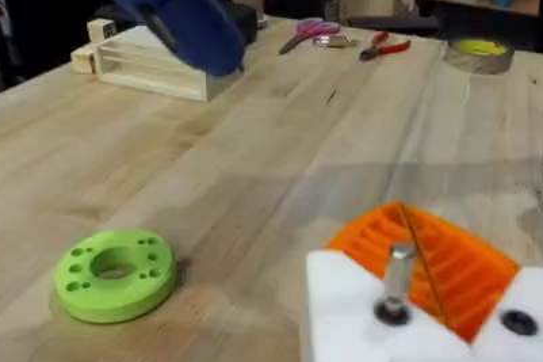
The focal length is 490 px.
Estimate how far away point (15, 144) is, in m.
0.565
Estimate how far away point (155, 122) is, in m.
0.618
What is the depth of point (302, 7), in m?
1.608
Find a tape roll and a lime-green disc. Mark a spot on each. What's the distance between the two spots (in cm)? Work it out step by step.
Tape roll: pixel (481, 56), depth ≈ 77.2 cm
Lime-green disc: pixel (117, 267), depth ≈ 39.6 cm
Gap in the image plane ≈ 51.7 cm
Depth gap = 77.2 − 39.6 = 37.6 cm
Total distance = √(gap in the image plane² + depth gap²) = √(51.7² + 37.6²) = 63.9 cm
